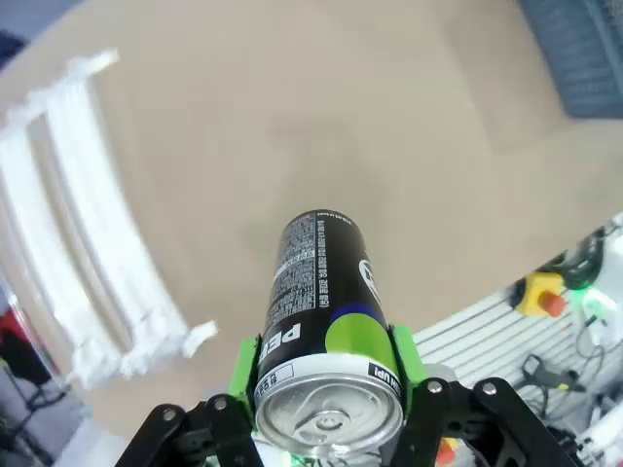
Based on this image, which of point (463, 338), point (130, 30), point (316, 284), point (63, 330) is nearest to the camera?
point (316, 284)

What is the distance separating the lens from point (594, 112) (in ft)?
1.06

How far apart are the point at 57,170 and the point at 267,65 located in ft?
0.97

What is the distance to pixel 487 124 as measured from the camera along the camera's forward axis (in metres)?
0.38

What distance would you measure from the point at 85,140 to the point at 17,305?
0.28 meters

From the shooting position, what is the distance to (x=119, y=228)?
1.258 ft

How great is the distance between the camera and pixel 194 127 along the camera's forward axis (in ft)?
1.21

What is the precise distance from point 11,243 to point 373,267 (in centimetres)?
51.1

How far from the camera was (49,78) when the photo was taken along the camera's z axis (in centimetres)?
34.1

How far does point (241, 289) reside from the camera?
41.2cm

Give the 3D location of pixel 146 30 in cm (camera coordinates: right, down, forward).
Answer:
(-19.9, -25.0, 34.0)

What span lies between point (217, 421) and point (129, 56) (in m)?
0.42

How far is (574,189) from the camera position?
404 millimetres

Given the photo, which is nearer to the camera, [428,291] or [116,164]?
[116,164]

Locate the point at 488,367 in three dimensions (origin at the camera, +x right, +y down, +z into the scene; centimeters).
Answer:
(34.9, 25.5, 61.2)

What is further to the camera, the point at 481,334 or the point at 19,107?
the point at 481,334

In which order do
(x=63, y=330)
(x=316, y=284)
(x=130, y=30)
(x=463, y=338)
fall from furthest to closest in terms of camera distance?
1. (x=463, y=338)
2. (x=63, y=330)
3. (x=130, y=30)
4. (x=316, y=284)

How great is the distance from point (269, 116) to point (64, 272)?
0.34 metres

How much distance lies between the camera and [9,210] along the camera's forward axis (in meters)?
0.37

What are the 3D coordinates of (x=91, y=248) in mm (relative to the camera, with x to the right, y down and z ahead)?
(-281, 12, 390)

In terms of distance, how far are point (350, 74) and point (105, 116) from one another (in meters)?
0.29

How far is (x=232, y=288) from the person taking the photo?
411mm

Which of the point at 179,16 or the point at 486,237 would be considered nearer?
the point at 179,16
